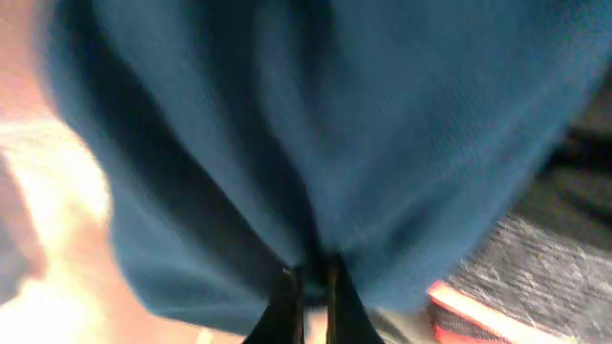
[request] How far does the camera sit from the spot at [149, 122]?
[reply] Close to 114mm.
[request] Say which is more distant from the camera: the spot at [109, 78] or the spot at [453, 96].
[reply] The spot at [109, 78] is further away.
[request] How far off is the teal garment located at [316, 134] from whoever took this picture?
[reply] 104mm from the camera.
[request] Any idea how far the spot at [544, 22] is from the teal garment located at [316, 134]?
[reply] Roughly 67mm in a straight line.
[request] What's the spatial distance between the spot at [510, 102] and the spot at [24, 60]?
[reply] Looks like 248mm.
